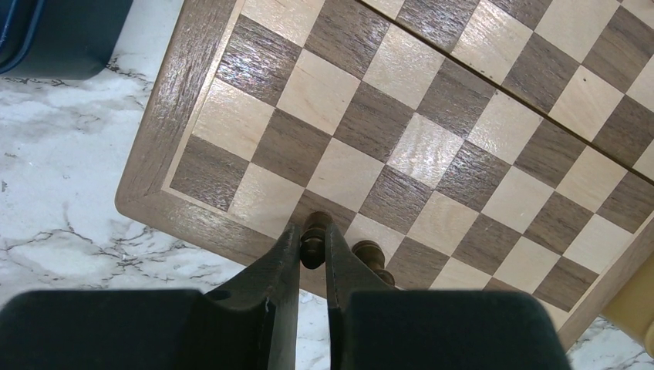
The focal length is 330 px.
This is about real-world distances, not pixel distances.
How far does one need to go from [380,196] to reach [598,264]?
0.466ft

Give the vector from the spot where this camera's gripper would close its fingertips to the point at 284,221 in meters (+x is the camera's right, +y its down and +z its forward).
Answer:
(-0.017, -0.002, 0.027)

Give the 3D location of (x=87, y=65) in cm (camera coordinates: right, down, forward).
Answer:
(-11.6, -5.9, 15.8)

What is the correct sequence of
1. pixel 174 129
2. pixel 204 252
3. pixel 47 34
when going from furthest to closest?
pixel 204 252
pixel 174 129
pixel 47 34

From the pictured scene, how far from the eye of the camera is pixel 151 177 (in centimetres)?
16.4

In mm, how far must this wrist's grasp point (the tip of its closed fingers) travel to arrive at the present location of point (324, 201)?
28

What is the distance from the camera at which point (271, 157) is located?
16.5cm

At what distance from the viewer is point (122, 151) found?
0.184m

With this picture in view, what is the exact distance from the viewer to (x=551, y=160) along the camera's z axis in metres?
0.176

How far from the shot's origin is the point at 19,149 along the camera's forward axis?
0.590ft

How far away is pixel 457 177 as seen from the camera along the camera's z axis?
6.90 inches

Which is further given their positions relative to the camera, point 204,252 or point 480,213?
point 204,252

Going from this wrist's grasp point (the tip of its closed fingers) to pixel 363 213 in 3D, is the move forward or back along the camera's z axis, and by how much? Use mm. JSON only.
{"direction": "forward", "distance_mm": 29}

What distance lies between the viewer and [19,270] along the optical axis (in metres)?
0.200

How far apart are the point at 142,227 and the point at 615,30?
0.271 metres

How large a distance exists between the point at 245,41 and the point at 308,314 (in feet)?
0.557

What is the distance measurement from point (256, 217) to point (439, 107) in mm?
108

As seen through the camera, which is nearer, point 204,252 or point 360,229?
point 360,229

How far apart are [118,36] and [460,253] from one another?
0.215 meters

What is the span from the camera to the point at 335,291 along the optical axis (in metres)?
0.075

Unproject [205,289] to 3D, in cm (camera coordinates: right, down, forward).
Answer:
(-8.0, 6.4, 21.3)

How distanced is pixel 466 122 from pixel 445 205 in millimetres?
45

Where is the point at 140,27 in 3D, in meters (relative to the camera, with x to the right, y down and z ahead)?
(-0.096, -0.081, 0.167)

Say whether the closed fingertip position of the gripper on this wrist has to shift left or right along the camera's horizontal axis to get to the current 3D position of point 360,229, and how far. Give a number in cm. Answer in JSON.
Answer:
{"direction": "right", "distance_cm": 2.4}

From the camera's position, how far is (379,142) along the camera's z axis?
0.167 metres

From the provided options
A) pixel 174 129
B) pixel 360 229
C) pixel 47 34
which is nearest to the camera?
pixel 47 34

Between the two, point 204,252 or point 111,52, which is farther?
point 204,252
